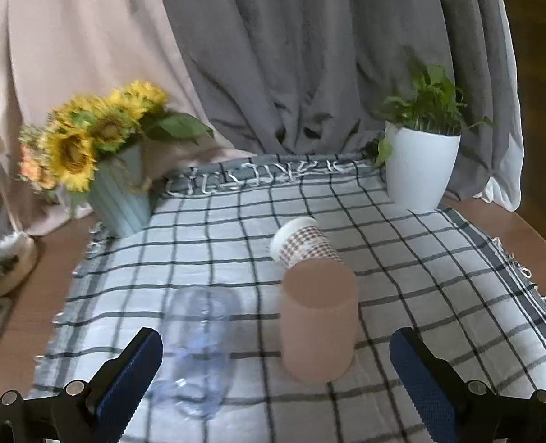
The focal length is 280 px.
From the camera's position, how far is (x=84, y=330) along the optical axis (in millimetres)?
290

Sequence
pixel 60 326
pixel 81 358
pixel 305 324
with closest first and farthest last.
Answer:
pixel 305 324
pixel 81 358
pixel 60 326

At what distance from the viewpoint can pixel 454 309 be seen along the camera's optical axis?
10.85 inches

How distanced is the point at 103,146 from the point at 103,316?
0.759 ft

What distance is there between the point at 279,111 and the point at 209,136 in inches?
6.13

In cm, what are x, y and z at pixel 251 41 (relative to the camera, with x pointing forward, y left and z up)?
(43.8, 4.0, 34.0)

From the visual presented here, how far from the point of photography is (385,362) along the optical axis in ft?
0.78

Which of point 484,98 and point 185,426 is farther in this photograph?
point 484,98

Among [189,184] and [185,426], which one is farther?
[189,184]

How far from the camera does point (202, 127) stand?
1.601ft

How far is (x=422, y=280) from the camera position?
12.77 inches

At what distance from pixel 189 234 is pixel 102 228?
0.22 meters

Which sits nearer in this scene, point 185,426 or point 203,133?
point 185,426

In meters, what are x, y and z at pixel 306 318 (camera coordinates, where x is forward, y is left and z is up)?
(0.189, -0.024, -0.069)

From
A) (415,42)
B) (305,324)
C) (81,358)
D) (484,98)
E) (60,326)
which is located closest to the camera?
(305,324)

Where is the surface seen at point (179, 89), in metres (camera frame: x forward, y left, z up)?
(0.490, 0.186, 0.270)

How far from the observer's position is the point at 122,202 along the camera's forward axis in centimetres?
43.6

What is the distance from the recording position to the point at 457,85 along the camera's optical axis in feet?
1.37

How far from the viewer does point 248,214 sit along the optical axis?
493mm

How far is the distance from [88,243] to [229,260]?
0.32 meters

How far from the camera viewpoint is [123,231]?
47.0cm

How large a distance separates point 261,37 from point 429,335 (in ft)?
1.76

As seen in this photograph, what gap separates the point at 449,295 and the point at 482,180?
325 mm
